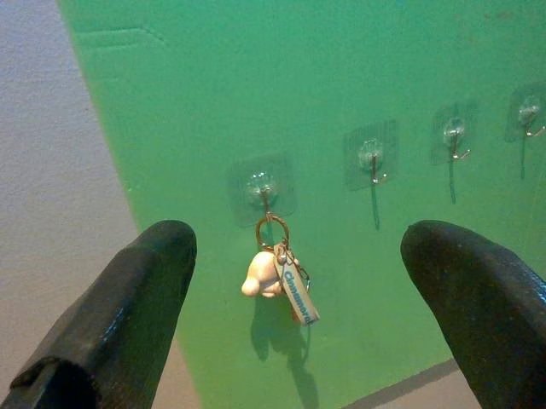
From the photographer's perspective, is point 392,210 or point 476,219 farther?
point 476,219

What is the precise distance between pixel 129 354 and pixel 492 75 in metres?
0.356

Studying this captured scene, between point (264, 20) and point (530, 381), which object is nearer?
point (530, 381)

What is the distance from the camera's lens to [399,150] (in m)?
0.302

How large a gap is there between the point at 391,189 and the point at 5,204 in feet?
0.971

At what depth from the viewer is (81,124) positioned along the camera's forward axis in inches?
8.56

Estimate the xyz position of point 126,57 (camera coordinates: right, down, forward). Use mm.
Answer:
(-90, -88, 206)

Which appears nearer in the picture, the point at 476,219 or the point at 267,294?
the point at 267,294

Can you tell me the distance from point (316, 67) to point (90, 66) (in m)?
0.146

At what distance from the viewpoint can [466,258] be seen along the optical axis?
0.249ft

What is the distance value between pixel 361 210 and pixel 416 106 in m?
0.100

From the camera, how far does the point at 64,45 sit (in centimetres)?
19.7

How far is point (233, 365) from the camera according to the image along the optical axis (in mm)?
337

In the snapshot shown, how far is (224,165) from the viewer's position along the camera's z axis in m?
0.253

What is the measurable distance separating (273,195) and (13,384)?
0.753 feet

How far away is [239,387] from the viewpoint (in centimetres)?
35.2

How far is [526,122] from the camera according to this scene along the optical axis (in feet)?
1.122

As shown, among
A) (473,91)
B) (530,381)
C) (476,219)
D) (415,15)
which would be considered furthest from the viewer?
(476,219)

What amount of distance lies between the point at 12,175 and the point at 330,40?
229mm

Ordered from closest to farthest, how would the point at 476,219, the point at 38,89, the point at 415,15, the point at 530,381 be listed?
the point at 530,381 < the point at 38,89 < the point at 415,15 < the point at 476,219

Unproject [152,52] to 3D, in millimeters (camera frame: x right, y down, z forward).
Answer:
(-76, -92, 209)

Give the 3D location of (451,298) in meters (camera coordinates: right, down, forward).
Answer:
(0.041, 0.022, 0.081)

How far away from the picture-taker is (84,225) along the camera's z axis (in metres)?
0.245
